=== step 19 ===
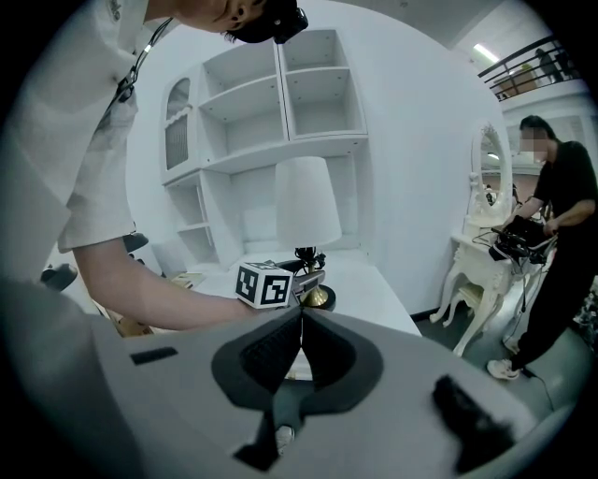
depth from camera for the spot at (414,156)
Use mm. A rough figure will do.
I'd say 617 millimetres.
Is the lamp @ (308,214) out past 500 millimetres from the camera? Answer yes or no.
no
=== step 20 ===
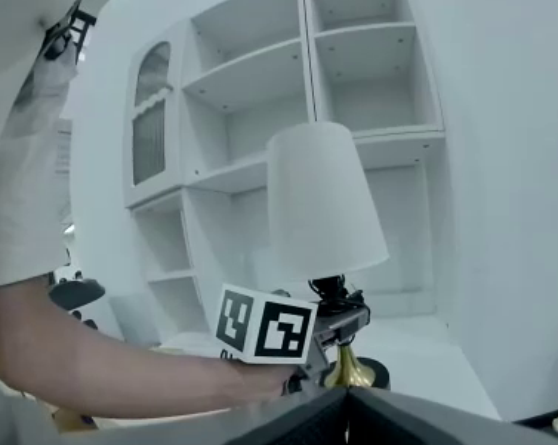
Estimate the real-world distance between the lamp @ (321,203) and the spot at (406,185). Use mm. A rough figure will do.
Somewhere around 560 millimetres.
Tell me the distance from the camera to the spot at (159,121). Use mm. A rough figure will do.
The depth is 747 millimetres.
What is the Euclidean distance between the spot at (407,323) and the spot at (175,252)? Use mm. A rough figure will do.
roughly 941 millimetres
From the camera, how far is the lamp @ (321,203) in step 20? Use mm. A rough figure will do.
Approximately 243 millimetres.
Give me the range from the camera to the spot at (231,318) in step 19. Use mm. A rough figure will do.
It's 204 millimetres away.
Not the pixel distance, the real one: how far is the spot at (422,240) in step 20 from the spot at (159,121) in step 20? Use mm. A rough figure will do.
About 954 millimetres, straight-line.
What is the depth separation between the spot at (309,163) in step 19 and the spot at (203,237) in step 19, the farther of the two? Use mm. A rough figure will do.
592 millimetres.
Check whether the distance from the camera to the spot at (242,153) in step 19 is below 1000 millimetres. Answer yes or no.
yes
